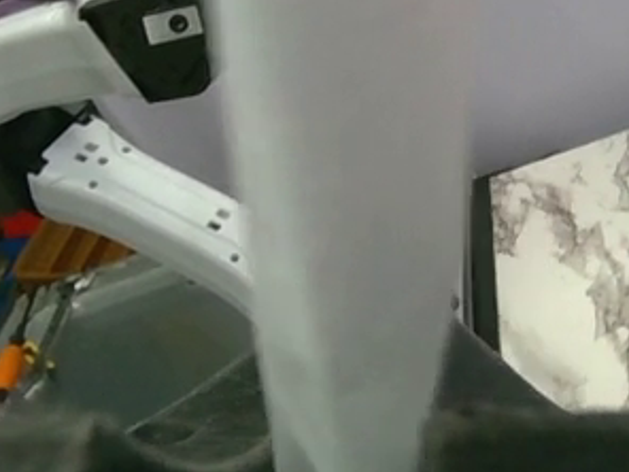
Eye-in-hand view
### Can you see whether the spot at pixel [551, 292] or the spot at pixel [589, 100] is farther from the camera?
spot at pixel [589, 100]

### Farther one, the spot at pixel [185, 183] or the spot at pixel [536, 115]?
spot at pixel [536, 115]

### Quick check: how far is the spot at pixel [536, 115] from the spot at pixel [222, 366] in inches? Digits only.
14.4

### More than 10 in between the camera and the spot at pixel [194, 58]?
Yes.

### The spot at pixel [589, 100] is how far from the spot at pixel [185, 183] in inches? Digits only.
15.7

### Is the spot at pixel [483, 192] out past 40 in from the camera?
No.

